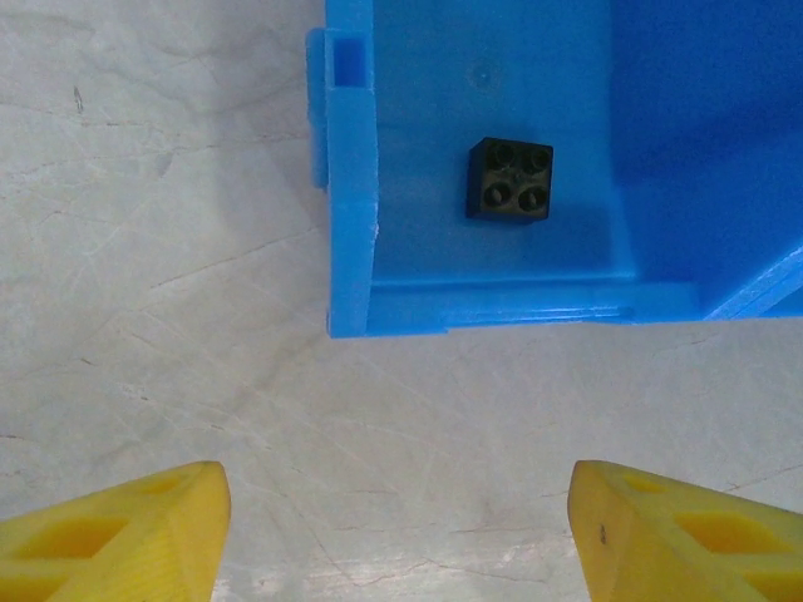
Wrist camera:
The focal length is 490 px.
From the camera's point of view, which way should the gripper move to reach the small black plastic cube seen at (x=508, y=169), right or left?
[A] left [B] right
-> [B]
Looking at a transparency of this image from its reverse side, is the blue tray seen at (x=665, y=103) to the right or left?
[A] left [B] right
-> [A]
